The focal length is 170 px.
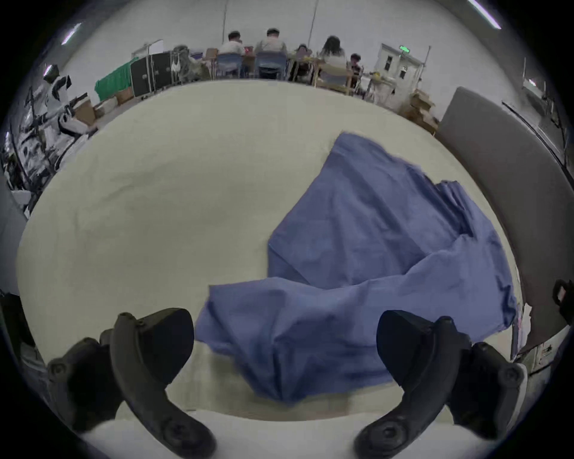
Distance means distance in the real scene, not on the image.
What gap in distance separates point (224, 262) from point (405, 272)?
8.27 inches

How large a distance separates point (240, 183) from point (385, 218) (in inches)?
8.04

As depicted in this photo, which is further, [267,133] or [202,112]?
[202,112]

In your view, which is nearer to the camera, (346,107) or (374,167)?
(374,167)

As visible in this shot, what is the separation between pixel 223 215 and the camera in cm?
18.4

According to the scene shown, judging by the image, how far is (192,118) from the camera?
1.133 feet

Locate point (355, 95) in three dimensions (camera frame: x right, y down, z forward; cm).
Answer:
(139.2, -275.7, 257.5)

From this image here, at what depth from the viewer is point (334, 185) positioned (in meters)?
0.234

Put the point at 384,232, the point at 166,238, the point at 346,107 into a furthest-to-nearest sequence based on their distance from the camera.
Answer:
the point at 346,107
the point at 384,232
the point at 166,238

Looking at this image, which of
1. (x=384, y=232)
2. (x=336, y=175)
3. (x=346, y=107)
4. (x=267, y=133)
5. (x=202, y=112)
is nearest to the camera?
(x=384, y=232)

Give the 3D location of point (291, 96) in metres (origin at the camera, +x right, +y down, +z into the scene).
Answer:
(0.017, -0.551, 0.555)

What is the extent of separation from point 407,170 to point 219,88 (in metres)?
0.872

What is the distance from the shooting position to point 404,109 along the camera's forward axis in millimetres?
3626

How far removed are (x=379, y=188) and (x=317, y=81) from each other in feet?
9.044

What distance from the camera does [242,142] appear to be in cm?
28.0

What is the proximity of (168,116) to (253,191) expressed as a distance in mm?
474

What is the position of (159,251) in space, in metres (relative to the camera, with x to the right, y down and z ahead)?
(-0.136, 0.023, 0.147)

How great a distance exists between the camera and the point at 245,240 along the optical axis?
17.0cm

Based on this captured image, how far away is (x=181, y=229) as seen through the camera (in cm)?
16.6

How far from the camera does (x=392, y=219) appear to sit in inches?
8.15

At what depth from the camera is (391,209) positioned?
0.215m

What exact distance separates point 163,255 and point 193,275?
0.044m

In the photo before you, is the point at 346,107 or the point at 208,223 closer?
the point at 208,223
